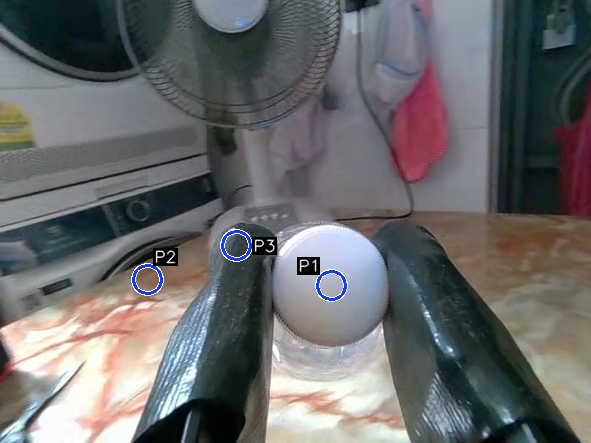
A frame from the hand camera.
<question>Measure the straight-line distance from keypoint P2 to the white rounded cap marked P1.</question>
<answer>24.5 in.</answer>
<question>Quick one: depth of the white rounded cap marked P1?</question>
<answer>3.3 in.</answer>
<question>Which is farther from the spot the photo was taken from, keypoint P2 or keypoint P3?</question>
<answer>Keypoint P2.</answer>
